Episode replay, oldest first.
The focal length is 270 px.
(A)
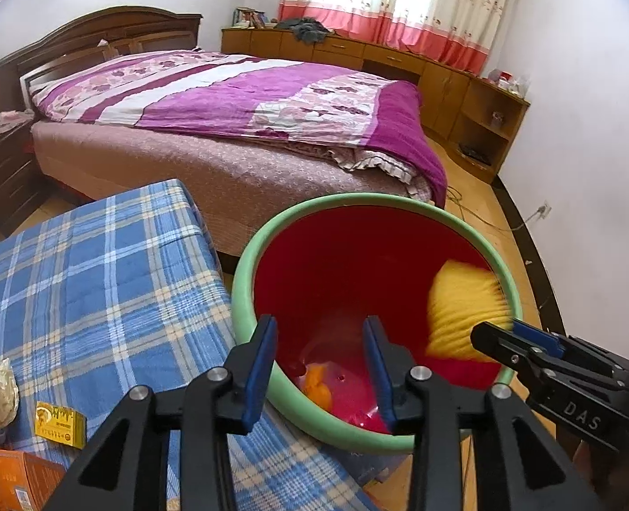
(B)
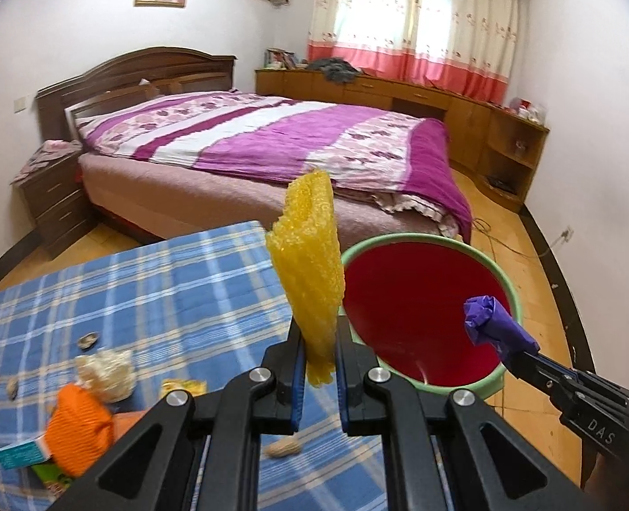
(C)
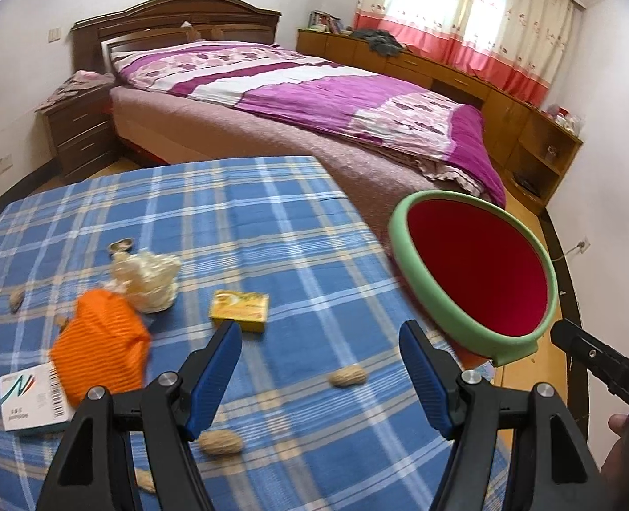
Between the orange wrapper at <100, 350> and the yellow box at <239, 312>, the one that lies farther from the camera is the yellow box.
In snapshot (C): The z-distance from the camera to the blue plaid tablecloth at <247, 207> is 0.307 metres.
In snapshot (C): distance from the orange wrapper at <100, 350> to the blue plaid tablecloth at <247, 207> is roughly 0.222 metres
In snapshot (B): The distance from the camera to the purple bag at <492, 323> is 0.147 metres.
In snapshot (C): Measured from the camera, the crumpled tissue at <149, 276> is 0.162 metres away.
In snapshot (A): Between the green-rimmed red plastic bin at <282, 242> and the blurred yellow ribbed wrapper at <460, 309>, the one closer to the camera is the blurred yellow ribbed wrapper.
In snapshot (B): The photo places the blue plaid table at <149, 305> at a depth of 0.284 metres.
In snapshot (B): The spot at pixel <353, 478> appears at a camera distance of 0.161 metres.
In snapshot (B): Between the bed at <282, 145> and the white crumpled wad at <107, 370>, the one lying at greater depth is the bed.
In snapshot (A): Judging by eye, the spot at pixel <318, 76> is 1.203 metres from the camera.
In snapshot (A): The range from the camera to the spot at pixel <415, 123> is 0.765 metres.
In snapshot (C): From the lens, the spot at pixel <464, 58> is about 2.075 metres away.
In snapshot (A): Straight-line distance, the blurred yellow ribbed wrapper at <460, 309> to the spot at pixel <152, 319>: 0.232 metres.
